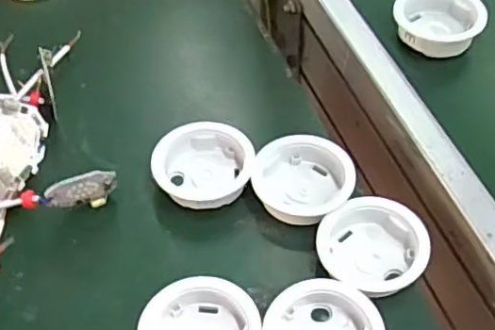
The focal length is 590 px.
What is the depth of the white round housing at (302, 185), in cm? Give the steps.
Endpoints: (250, 179), (356, 179)
Physical span ≈ 7.7 cm
Span in the image = 356 − 250 = 106 px
Distance = focal length × physical span ÷ span in the image = 590 × 7.7 ÷ 106 = 42.9 cm
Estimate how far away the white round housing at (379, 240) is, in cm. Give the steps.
Endpoints: (315, 247), (430, 247)
Physical span ≈ 7.8 cm
Span in the image = 430 − 315 = 115 px
Distance = focal length × physical span ÷ span in the image = 590 × 7.8 ÷ 115 = 40.0 cm
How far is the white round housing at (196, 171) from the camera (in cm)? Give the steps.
Endpoints: (150, 161), (253, 161)
Physical span ≈ 7.7 cm
Span in the image = 253 − 150 = 103 px
Distance = focal length × physical span ÷ span in the image = 590 × 7.7 ÷ 103 = 44.1 cm
